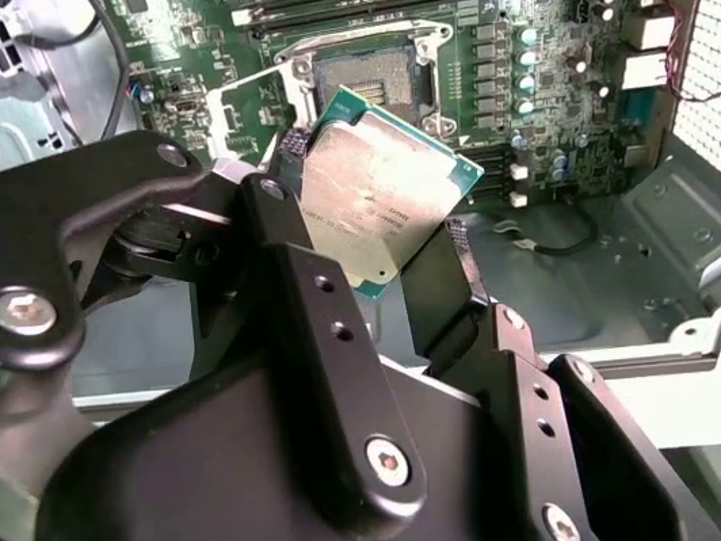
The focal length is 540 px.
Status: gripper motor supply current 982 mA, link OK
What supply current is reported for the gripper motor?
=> The gripper motor supply current is 982 mA.
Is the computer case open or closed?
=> Open, with the inside exposed
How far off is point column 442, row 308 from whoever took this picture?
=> ~143 millimeters
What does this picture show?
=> A black robotic gripper holds a computer processor over a green motherboard inside a computer case.
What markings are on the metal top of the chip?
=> It has faint rows of small printed or etched text.
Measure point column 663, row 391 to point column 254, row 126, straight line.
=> ~268 millimeters
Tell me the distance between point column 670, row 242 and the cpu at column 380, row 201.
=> ~192 millimeters
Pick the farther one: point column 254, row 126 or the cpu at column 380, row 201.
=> point column 254, row 126
